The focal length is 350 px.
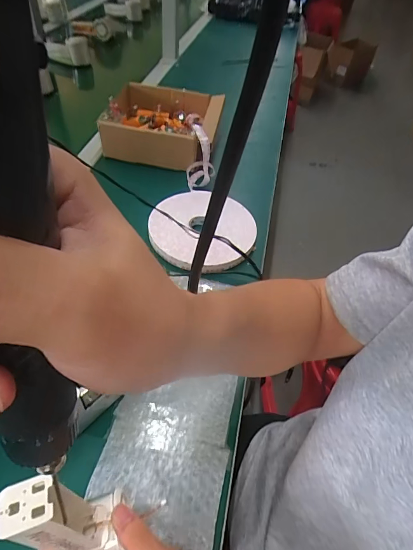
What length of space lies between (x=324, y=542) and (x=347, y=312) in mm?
231

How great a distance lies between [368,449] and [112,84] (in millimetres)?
1179

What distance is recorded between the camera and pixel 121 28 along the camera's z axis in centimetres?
144.0

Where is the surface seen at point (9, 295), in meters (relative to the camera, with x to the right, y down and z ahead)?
(-0.041, 0.004, 0.073)

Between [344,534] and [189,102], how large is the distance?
2.576 feet

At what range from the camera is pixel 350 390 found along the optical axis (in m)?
0.298

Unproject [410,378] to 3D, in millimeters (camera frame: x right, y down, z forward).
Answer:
(141, 71, 244)

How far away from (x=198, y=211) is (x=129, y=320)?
0.536 m

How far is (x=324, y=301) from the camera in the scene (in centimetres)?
31.2

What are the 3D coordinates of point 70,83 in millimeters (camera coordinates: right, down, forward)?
(-413, -581, 1078)

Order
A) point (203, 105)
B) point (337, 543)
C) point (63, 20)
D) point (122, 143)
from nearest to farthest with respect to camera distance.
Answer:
point (337, 543) < point (122, 143) < point (203, 105) < point (63, 20)

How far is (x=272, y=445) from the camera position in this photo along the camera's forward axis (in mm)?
511

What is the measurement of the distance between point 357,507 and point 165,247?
388mm

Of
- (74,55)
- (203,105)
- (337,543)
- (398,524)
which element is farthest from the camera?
(74,55)

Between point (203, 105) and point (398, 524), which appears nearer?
point (398, 524)

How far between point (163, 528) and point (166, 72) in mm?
1168

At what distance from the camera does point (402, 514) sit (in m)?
0.253

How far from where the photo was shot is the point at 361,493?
11.16 inches

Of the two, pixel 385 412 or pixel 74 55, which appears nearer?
pixel 385 412

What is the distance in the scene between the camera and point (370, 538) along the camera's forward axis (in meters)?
0.294

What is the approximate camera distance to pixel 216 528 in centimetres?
32.5

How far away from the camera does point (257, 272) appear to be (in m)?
0.514

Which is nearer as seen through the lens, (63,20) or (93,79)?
(93,79)
